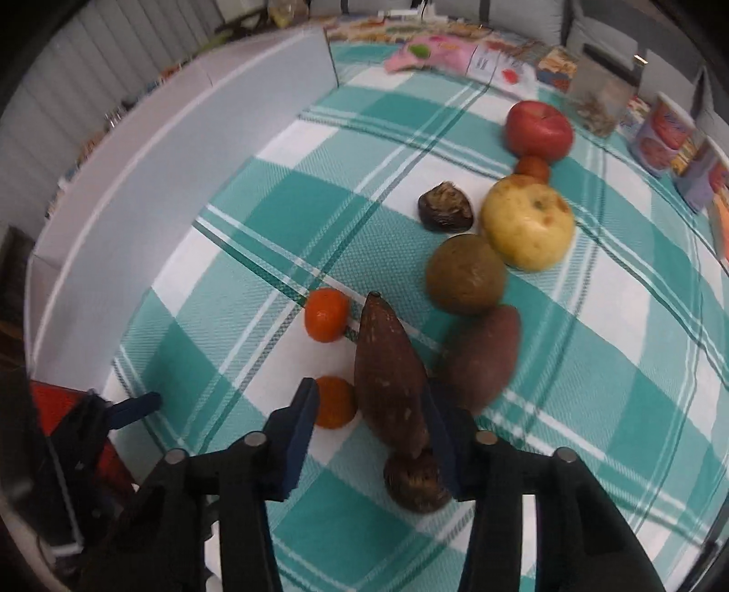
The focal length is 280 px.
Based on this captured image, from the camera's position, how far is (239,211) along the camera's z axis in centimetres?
23.6

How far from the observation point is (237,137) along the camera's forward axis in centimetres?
21.4

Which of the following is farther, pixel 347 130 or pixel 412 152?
pixel 347 130

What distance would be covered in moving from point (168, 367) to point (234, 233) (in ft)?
0.441

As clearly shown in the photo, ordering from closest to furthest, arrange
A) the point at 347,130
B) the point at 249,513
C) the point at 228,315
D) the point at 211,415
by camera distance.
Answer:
1. the point at 249,513
2. the point at 211,415
3. the point at 228,315
4. the point at 347,130

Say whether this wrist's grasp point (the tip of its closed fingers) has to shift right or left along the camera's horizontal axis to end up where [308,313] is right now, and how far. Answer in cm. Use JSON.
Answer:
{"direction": "left", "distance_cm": 3.7}

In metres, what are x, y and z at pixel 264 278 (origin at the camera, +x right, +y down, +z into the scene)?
(-0.081, -0.027, 0.206)

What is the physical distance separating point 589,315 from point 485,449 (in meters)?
0.162

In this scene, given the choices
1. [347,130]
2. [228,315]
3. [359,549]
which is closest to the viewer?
[359,549]

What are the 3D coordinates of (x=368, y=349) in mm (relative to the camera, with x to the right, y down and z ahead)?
(0, 19, 145)

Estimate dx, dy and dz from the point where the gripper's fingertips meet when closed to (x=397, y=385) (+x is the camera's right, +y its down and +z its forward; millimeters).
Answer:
(13, -2, 3)

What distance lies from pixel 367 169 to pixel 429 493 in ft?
0.822

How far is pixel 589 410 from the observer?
0.140m

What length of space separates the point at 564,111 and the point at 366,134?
0.284 m

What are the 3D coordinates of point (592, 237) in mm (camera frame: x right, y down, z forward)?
(192, -65, 178)

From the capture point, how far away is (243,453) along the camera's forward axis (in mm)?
68

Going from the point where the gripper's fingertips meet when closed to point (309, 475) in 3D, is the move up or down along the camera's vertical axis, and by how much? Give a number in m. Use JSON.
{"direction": "down", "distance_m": 0.067}

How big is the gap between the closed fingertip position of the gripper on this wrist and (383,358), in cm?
1.9

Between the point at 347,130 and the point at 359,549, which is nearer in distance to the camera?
the point at 359,549

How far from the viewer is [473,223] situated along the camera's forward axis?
18.6cm

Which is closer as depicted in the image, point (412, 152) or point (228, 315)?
point (228, 315)

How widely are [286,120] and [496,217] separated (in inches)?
9.93

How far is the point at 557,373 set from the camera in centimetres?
15.3

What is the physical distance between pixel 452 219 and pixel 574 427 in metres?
0.168

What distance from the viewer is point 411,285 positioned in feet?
0.614

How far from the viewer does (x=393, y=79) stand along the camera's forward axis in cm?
28.9

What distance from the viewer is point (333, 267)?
0.200 m
